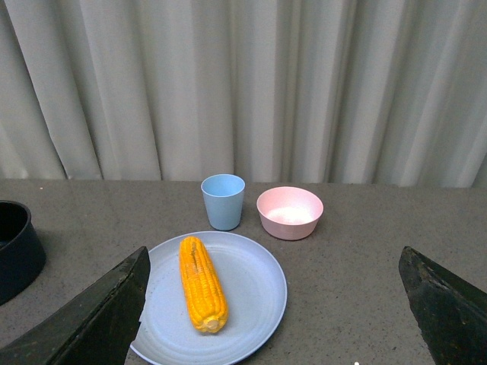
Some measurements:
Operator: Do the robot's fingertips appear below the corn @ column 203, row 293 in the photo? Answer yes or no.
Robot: No.
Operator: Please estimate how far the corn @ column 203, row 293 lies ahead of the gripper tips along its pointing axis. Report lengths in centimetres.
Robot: Approx. 18.0 cm.
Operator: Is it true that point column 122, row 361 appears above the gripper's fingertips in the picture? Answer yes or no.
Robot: No.
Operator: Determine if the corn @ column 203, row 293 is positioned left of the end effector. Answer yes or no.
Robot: yes
